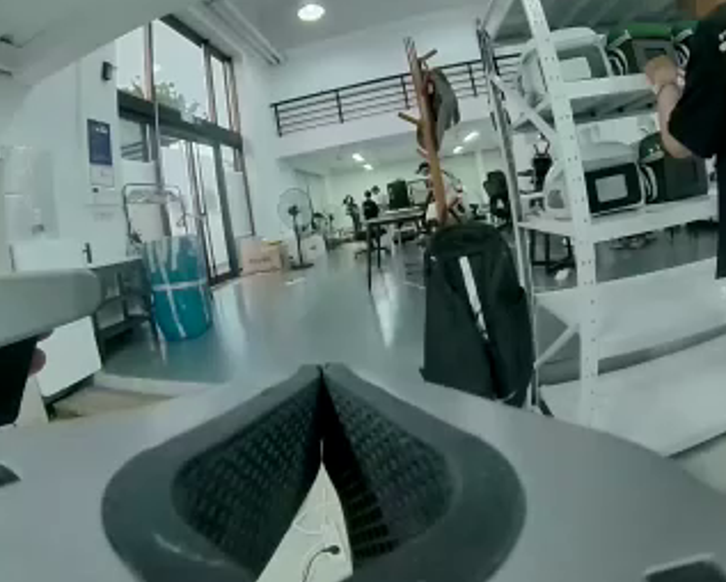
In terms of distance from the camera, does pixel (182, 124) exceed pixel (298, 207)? no
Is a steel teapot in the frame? no
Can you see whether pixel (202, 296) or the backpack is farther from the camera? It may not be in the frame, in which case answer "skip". Farther: pixel (202, 296)
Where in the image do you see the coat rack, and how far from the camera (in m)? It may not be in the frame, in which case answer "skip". (424, 118), 0.98 meters
